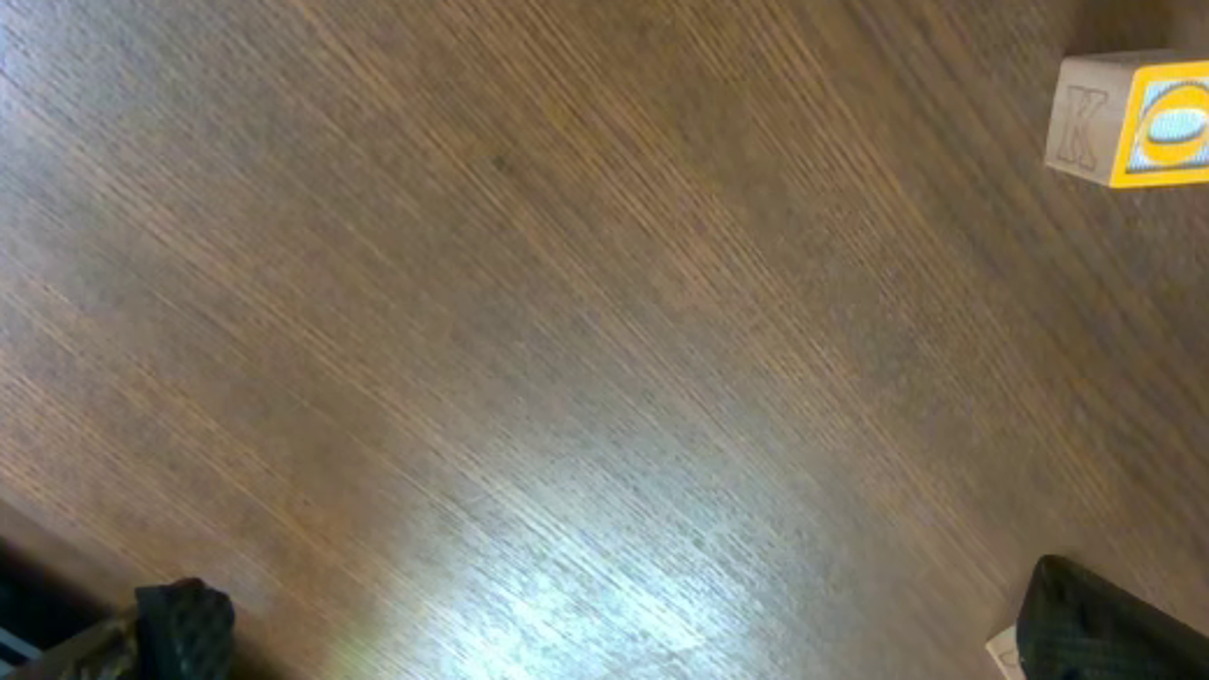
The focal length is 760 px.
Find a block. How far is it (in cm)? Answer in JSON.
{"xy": [1149, 105], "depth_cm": 18.6}
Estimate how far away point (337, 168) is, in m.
0.21
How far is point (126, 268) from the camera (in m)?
0.22
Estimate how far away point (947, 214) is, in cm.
22.8
